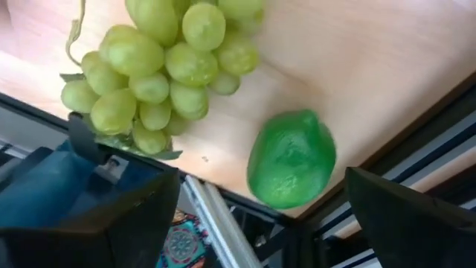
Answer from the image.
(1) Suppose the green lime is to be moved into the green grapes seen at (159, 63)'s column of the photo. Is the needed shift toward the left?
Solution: yes
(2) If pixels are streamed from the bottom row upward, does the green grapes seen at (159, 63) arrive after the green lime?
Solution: yes
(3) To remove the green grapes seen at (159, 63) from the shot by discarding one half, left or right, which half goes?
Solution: left
